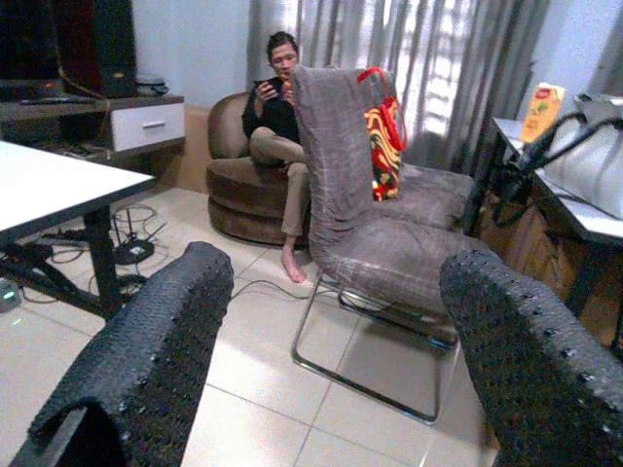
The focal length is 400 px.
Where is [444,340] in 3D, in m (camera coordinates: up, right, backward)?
(-0.370, 0.443, -1.309)

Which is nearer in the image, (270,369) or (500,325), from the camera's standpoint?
(500,325)

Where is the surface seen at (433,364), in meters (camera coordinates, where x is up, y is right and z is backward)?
(-0.417, 0.377, -1.210)

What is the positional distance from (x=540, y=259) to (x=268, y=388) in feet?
2.599

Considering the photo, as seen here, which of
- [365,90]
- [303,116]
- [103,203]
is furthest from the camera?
[365,90]

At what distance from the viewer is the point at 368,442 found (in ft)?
3.167

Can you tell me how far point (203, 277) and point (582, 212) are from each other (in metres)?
0.740

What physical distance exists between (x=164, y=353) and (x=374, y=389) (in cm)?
115.2

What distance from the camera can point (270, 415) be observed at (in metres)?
1.018

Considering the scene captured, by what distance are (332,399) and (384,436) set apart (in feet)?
0.533

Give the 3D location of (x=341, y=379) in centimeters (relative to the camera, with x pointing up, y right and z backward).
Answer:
(-43.4, 8.6, -113.0)

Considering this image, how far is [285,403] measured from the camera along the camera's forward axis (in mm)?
1056

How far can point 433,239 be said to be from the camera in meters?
1.126

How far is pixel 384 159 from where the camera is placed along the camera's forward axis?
55.51 inches

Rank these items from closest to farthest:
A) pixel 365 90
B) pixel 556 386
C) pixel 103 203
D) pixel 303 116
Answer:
1. pixel 556 386
2. pixel 103 203
3. pixel 303 116
4. pixel 365 90

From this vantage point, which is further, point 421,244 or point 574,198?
point 421,244

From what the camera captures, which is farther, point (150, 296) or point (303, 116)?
point (303, 116)

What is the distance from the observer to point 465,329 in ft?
0.300

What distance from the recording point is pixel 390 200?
1.422 meters

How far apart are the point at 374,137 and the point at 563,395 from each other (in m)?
1.386

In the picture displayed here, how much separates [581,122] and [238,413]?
1022 mm

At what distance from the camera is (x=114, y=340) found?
0.061 m

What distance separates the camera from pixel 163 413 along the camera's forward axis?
61 mm
